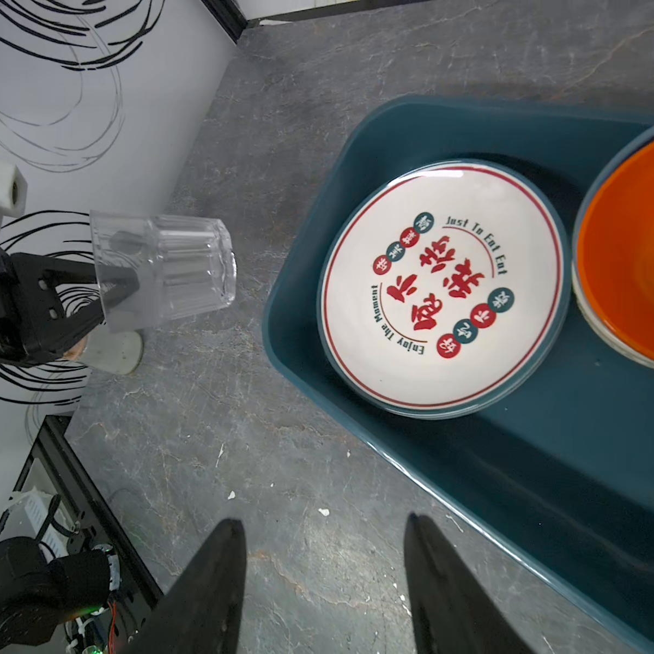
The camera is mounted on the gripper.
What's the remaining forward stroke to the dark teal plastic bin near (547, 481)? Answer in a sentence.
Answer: The along-axis distance from the fingertips to the dark teal plastic bin near (547, 481) works out to 11.8 cm.
